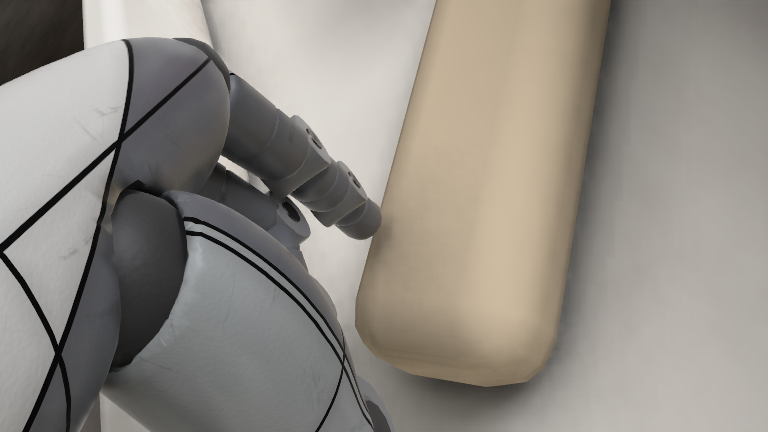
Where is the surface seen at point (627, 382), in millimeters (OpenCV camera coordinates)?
(79, 54, 212)

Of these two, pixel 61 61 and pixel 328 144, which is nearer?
pixel 61 61

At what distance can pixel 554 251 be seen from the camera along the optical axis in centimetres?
21.3

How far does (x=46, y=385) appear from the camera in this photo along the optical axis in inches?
2.50

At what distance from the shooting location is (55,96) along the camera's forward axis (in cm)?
8.8

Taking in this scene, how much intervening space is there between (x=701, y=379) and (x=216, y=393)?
0.547 ft

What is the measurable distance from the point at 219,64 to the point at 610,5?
200 millimetres

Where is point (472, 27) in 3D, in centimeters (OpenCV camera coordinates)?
(3.3, -7.1, 24.8)

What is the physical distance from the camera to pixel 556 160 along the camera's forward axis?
0.719 ft

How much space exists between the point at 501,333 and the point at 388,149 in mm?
142

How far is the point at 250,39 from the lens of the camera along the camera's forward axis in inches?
17.09

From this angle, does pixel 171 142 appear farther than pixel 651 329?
No

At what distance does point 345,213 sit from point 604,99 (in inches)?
4.84

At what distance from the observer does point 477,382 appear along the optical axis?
213mm

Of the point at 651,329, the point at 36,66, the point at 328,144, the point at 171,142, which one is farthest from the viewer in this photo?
the point at 36,66

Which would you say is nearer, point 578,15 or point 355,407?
point 355,407

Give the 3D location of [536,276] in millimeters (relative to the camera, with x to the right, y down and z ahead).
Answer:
(48, 19, 206)

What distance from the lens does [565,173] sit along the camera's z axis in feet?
0.727

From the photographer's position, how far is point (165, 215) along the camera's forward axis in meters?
0.087

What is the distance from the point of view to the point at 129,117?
9.3 cm

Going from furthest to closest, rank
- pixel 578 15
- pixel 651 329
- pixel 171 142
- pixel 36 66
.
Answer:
pixel 36 66
pixel 578 15
pixel 651 329
pixel 171 142

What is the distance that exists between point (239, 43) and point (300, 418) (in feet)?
1.257
